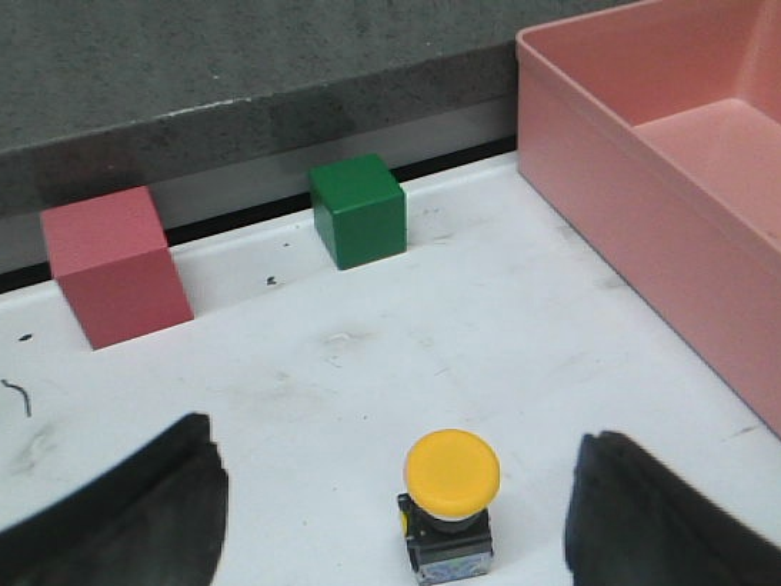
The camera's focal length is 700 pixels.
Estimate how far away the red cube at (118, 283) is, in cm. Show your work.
Actual span ≈ 8.2 cm
Edge pixels: (91, 199), (136, 336)
Span in pixels = sqrt((136 - 91)^2 + (336 - 199)^2) = 144 px
Distance = focal length * actual span / span in pixels = 700 * 8.2 / 144 = 39.9 cm
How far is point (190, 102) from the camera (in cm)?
41.4
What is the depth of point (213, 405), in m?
0.38
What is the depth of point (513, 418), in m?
0.38
